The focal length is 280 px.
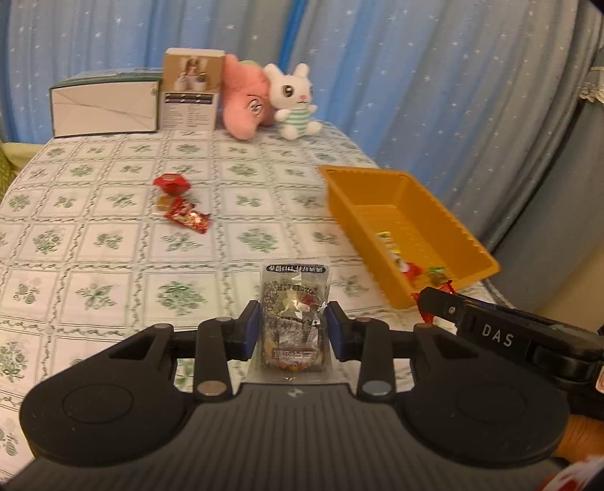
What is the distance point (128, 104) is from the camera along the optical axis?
1.586ft

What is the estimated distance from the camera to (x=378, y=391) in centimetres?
5.9

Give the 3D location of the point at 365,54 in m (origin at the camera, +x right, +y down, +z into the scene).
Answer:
(0.232, -0.607, 0.763)

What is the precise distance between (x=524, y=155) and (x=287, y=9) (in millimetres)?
1072

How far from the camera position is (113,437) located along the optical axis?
0.037 metres

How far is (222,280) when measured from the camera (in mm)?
317

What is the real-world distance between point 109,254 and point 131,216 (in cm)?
7.5

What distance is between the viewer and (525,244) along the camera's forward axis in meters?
0.924

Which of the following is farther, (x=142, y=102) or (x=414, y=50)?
(x=414, y=50)

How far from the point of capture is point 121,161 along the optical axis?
0.441 metres

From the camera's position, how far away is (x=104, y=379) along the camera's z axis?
0.054 m

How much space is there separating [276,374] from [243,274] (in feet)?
0.678

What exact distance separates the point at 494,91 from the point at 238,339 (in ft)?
4.041

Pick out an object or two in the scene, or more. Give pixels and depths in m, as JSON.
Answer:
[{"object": "tabletop", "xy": [113, 246], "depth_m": 0.307}]

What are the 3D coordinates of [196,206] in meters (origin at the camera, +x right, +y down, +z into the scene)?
(-0.148, -0.048, 0.403)

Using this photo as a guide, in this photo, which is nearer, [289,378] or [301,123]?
[289,378]

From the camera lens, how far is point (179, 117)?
0.568m

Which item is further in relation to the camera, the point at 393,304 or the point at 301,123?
the point at 301,123
